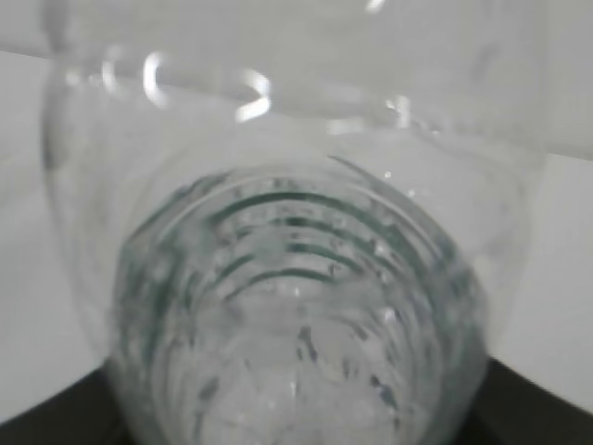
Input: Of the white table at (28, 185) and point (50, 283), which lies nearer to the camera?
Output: Point (50, 283) sits closer.
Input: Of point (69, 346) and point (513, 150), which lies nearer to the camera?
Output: Point (69, 346) sits closer.
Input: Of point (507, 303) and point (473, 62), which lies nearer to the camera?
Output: Point (507, 303) sits closer.
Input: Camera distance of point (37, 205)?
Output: 0.371 meters from the camera.
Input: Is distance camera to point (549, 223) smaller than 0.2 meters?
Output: No.
